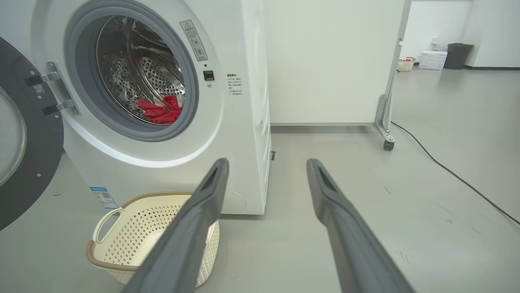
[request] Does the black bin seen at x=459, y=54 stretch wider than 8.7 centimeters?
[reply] yes
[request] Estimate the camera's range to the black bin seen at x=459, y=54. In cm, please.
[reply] 216 centimeters
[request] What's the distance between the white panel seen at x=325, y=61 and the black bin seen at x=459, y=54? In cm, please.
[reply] 247 centimeters
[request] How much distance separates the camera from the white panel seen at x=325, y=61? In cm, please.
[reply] 92 centimeters
